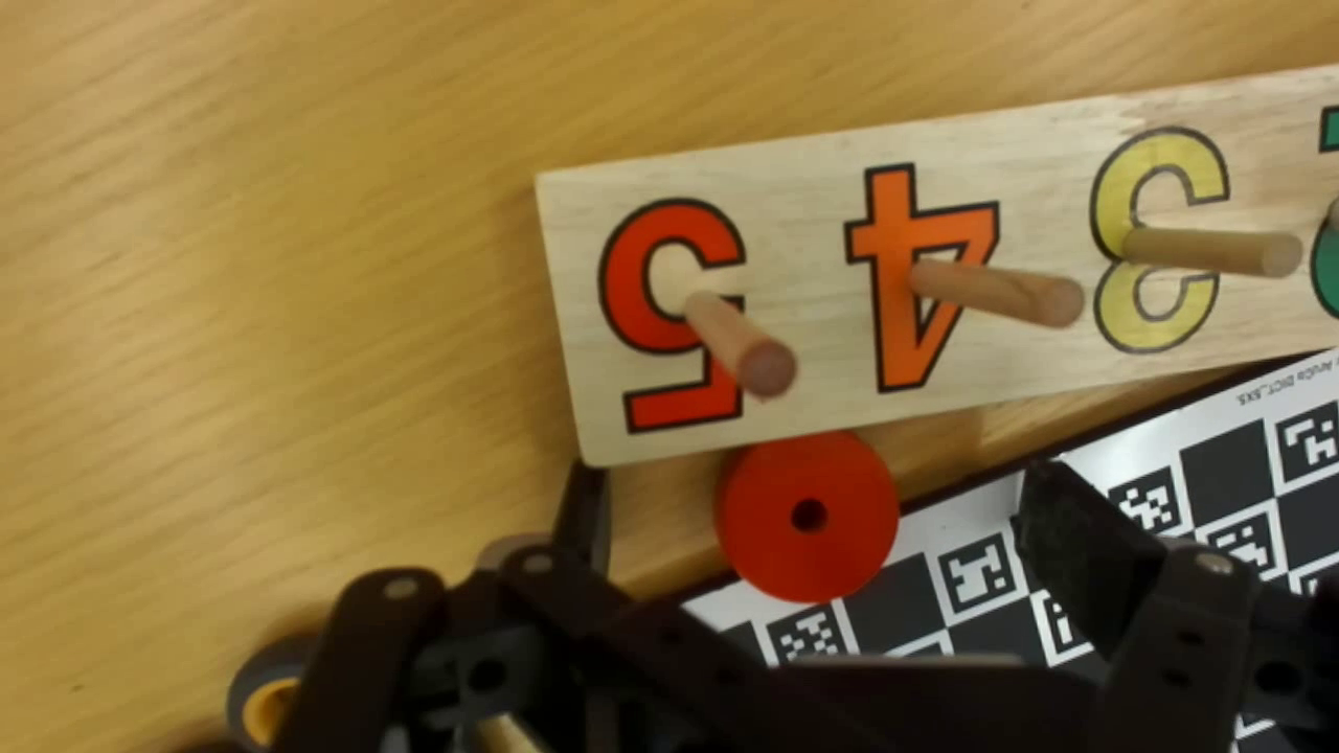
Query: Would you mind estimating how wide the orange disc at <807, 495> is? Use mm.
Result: Around 36 millimeters.
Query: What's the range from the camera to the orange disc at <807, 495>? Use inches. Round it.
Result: Around 6 inches.
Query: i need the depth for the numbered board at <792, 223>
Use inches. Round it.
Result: Around 5 inches.
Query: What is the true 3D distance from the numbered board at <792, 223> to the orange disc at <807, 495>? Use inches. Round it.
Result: Around 2 inches.
